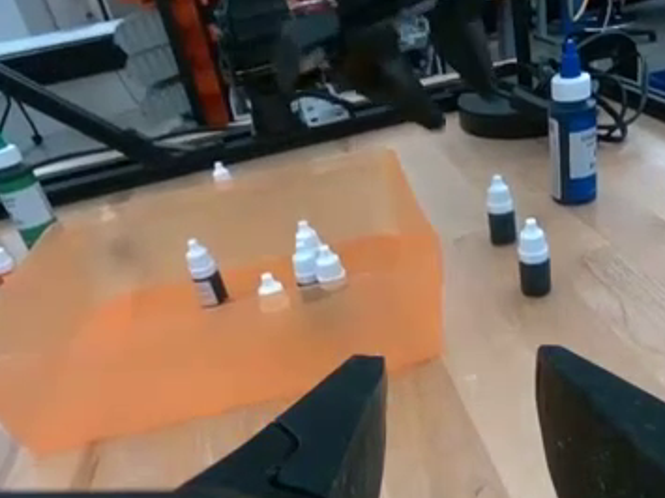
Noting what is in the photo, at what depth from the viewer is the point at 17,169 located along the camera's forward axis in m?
0.576

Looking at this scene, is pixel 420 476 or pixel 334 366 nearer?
pixel 420 476

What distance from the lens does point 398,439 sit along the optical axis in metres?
0.284

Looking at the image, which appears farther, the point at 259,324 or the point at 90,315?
the point at 90,315

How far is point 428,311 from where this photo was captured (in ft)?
1.045

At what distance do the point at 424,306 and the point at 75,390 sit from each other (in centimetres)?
17.7

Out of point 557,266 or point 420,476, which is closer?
point 420,476

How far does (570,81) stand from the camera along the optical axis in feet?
1.326

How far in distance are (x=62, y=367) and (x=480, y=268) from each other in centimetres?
25.2

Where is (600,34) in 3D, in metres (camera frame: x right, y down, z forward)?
(0.320, -0.256, 0.697)

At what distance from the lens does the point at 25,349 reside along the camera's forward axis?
1.231 feet

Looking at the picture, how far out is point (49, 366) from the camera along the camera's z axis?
29.9 centimetres

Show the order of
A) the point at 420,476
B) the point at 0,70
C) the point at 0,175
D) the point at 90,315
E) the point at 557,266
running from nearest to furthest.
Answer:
the point at 420,476 → the point at 557,266 → the point at 90,315 → the point at 0,175 → the point at 0,70

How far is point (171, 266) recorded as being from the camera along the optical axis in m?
0.468

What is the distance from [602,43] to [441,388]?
0.570m

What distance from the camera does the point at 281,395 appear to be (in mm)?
327

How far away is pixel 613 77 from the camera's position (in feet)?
1.971

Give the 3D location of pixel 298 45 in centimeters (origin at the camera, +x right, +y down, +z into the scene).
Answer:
(-1.8, -11.5, 35.1)

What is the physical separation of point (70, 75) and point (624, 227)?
3825 millimetres

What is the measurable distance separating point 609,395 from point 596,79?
62.1cm

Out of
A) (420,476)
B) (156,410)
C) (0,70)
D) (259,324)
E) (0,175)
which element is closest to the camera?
(420,476)

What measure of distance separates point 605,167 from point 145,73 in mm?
2409

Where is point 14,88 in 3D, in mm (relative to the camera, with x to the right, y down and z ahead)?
(-332, -168, 685)
